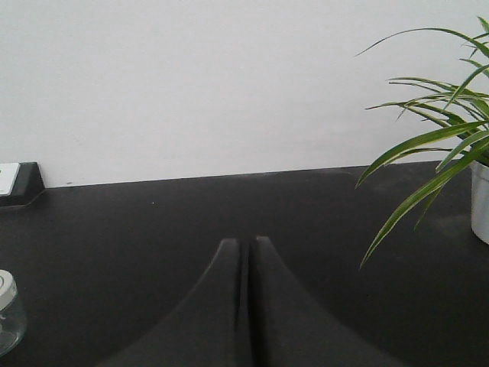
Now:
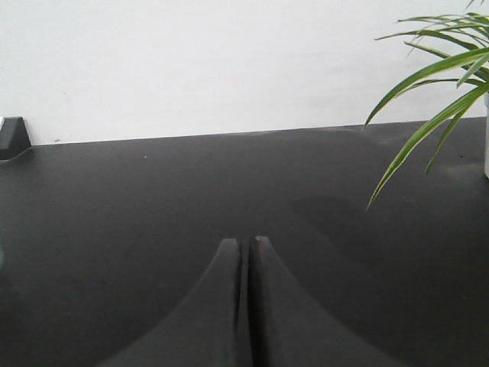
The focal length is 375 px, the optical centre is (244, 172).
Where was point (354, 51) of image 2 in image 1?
[351, 99]
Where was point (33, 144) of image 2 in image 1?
[46, 186]
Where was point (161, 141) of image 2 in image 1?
[168, 184]
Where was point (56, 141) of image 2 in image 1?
[68, 183]
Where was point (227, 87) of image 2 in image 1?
[230, 132]
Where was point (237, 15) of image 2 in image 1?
[239, 68]
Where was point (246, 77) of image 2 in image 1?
[248, 123]
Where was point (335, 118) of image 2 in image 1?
[333, 160]
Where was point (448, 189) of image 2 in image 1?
[437, 245]
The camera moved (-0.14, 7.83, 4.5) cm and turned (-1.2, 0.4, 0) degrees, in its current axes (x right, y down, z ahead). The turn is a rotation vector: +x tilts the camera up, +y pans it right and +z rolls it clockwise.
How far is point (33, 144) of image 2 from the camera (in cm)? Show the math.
In image 1: (46, 186)
Lens distortion: small
With the camera's turn undone = (46, 186) rotated by (1.2, -0.4, 0) degrees = (43, 178)
Shift in y = 178 - 144 = 34 px
Pixels from centre = 178 - 172 = 6 px
Depth = (focal length * move down - pixels from centre * move ahead) / shift = (375 * 7.83 - 6 * 4.5) / 34 = (2936.25 - 27) / 34 = 2909.25 / 34 = 85.6 cm
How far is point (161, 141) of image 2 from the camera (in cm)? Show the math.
In image 1: (168, 184)
Lens distortion: small
With the camera's turn undone = (168, 184) rotated by (1.2, -0.4, 0) degrees = (165, 176)
Shift in y = 176 - 141 = 35 px
Pixels from centre = 176 - 172 = 4 px
Depth = (focal length * move down - pixels from centre * move ahead) / shift = (375 * 7.83 - 4 * 4.5) / 35 = (2936.25 - 18) / 35 = 2918.25 / 35 = 83.4 cm
